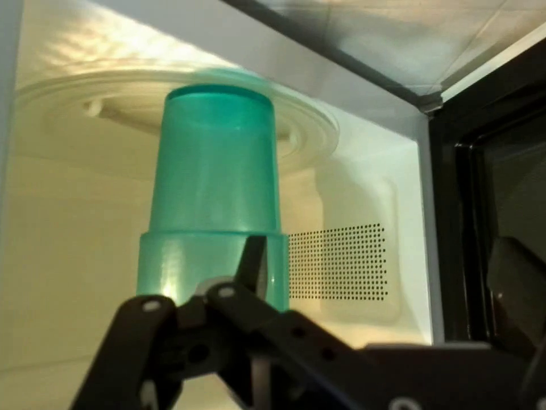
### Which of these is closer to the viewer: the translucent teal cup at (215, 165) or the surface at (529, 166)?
the translucent teal cup at (215, 165)

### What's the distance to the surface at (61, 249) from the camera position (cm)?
approximately 39.5 cm

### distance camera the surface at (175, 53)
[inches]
approximately 8.1 in

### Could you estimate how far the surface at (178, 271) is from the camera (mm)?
approximately 209 mm

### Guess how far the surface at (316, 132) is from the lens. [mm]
approximately 309 mm

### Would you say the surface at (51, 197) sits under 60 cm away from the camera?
yes

